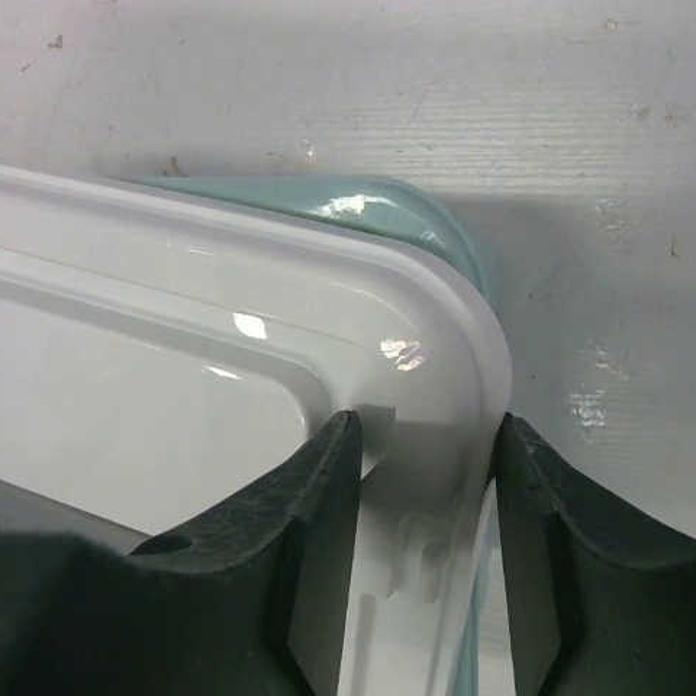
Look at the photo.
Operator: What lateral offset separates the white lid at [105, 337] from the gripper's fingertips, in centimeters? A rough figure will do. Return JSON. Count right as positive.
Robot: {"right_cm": -9}
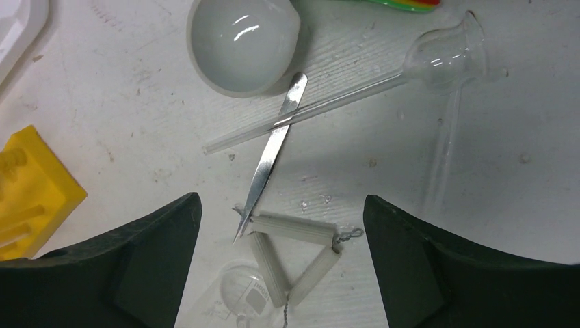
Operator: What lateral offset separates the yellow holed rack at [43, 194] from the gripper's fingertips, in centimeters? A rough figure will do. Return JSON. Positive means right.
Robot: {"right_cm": -21}
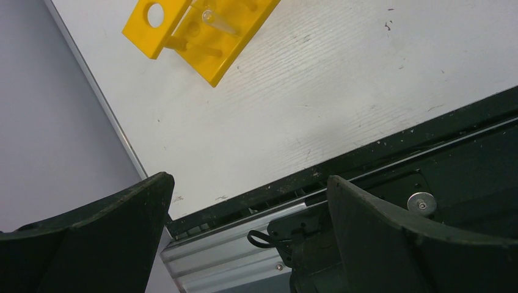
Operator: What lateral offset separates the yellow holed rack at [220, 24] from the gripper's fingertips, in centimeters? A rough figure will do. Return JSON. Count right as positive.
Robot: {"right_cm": -3}
